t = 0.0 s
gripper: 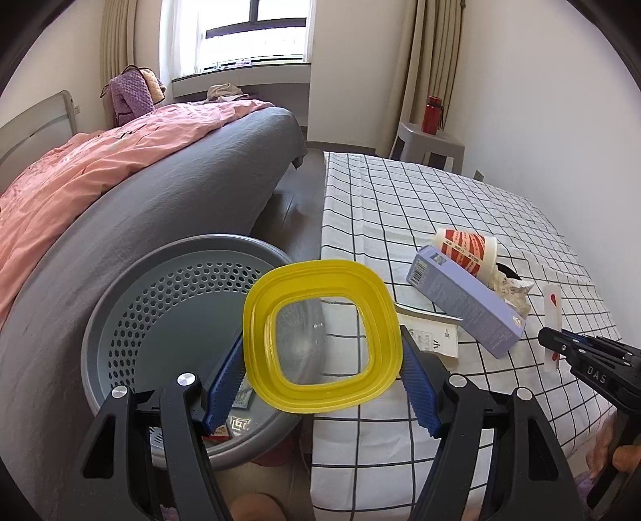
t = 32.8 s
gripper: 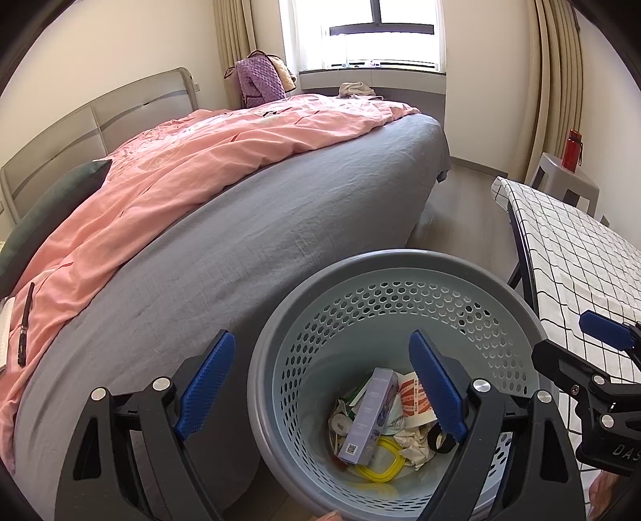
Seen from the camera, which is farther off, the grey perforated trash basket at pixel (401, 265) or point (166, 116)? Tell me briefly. The more distant is point (166, 116).
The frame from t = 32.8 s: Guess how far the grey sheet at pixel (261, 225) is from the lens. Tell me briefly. About 28.5 cm from the camera.
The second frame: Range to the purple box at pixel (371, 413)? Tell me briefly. That's 29.7 cm.
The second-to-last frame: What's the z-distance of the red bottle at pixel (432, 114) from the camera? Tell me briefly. About 84.1 cm.
